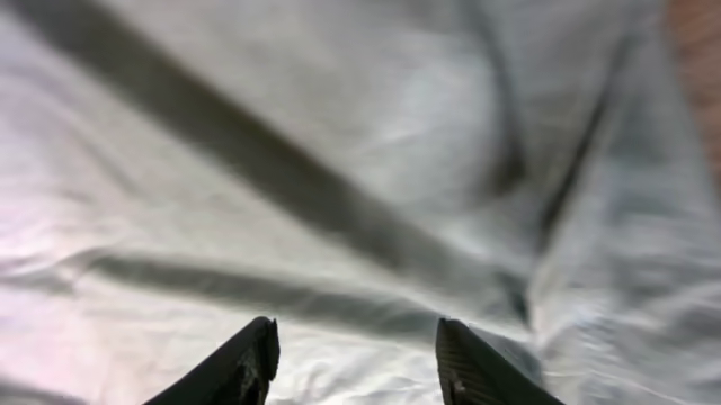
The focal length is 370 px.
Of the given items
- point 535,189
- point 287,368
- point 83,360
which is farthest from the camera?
point 83,360

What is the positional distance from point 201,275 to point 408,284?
0.090m

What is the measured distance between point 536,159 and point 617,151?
18 millimetres

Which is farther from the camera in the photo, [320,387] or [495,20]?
[320,387]

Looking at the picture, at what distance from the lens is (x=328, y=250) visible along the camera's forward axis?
131mm

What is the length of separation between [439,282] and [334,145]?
6.1 cm

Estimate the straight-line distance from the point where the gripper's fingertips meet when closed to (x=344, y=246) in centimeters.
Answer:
3.8

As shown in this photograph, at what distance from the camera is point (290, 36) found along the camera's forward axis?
9.1cm

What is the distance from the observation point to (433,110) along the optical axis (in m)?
0.093

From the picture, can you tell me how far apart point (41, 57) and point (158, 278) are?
0.321 feet

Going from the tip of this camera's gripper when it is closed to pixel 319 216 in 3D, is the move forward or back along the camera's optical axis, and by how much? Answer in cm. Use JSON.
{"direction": "forward", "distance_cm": 2.8}

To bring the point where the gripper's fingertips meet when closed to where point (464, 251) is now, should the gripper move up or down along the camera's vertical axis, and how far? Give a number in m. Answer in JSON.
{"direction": "up", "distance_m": 0.019}

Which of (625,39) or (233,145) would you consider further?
(233,145)

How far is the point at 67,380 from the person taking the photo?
0.938 ft

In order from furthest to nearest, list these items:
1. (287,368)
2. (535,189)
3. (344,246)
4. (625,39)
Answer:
(287,368) > (344,246) > (535,189) > (625,39)

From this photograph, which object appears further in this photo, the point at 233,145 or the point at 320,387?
the point at 320,387

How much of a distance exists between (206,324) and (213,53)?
13.7cm

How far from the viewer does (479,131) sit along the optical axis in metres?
0.093

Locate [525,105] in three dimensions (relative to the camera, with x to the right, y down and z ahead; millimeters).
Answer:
(40, -23, 87)

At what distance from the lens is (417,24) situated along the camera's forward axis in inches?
3.24

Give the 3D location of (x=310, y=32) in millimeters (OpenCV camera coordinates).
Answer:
(-11, -41, 89)

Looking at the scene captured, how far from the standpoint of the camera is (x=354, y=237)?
0.410ft

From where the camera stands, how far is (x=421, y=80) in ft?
0.293

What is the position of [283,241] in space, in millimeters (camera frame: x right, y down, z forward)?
(-27, 15, 134)

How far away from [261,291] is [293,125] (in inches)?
3.20

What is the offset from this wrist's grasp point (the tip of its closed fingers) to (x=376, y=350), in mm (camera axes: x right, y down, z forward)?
(9, 31, 66)

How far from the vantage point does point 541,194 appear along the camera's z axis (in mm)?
99
